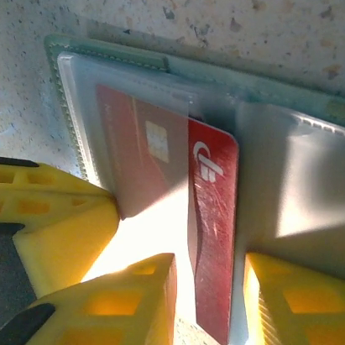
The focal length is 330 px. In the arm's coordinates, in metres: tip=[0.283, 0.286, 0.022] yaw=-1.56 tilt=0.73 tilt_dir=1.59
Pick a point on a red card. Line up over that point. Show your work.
Red card: at (212, 220)
Going straight down, the gripper lands at: (218, 261)
Gap right in the image ≈ -0.002 m
Gap up in the image ≈ 0.014 m
Image right, in the arm's axes = (cos(yaw), sin(yaw)) = (cos(-1.56), sin(-1.56)) = (0.011, -1.000)
Image up, in the arm's axes = (-sin(yaw), cos(yaw)) = (1.000, 0.011)
Move = gap right × image right + gap up × image up = -0.002 × (0.011, -1.000) + 0.014 × (1.000, 0.011) = (0.014, 0.002) m
Target = tip + move = (0.283, 0.286) + (0.014, 0.002) = (0.297, 0.288) m
Length of the move = √(0.014² + 0.002²) = 0.014 m
Already lined up (within 0.02 m)? 0.014 < 0.02, so yes
